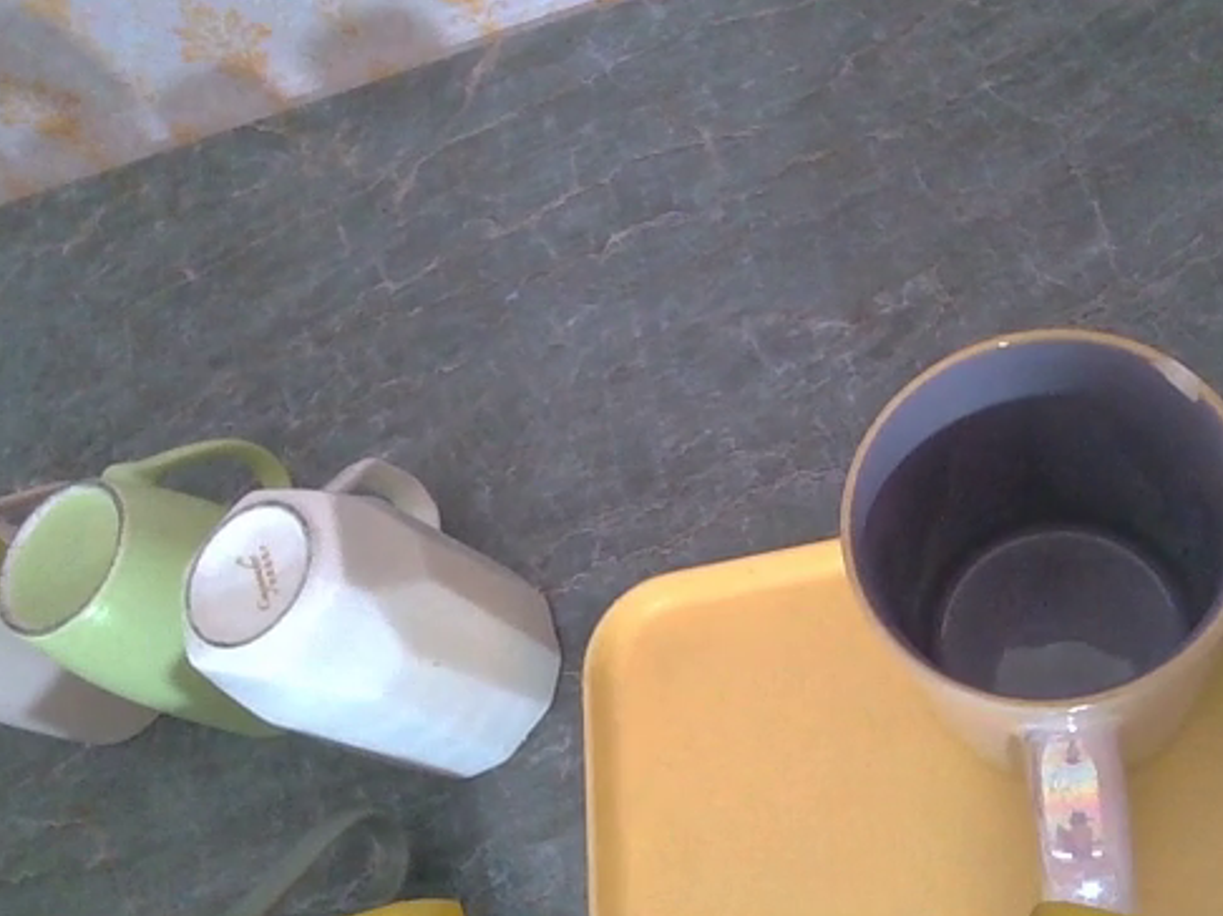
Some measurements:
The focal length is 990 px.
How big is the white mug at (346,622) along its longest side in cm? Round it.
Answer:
12 cm.
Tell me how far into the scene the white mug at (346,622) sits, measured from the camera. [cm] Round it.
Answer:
28 cm.
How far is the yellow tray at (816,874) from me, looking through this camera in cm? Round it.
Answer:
31 cm.
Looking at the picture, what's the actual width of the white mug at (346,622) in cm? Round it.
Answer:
8 cm.
